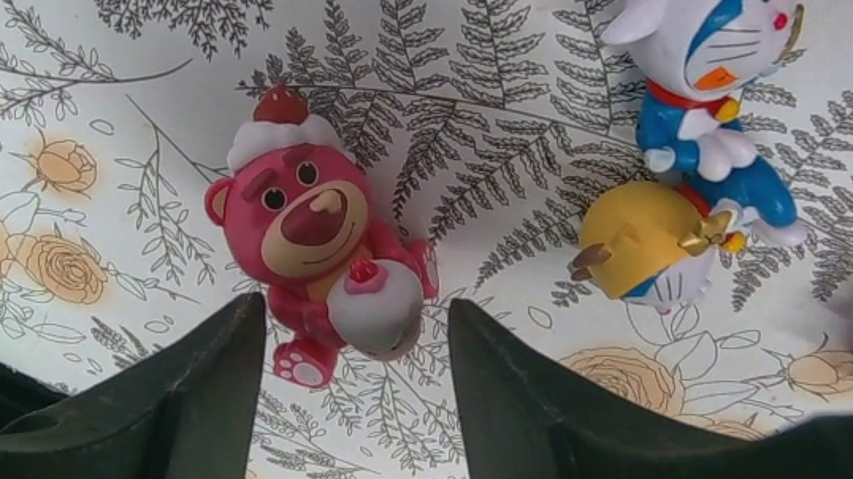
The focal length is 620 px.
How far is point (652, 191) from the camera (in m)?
0.133
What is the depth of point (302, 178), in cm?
14.0
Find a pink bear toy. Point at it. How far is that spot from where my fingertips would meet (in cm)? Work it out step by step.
Where the fingertips would meet: pixel (354, 312), depth ≈ 14.9 cm
Pink bear toy: pixel (294, 208), depth ≈ 13.8 cm
Ahead = object depth - fingertip depth = 13.8 - 14.9 = -1.1 cm
Right of the fingertips ≈ -1.3 cm
Down from the fingertips ≈ -2.4 cm
Total distance = sqrt(ahead^2 + right^2 + down^2) = sqrt((-1.1)^2 + (-1.3)^2 + (-2.4)^2) = 2.9 cm
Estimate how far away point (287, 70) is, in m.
0.152
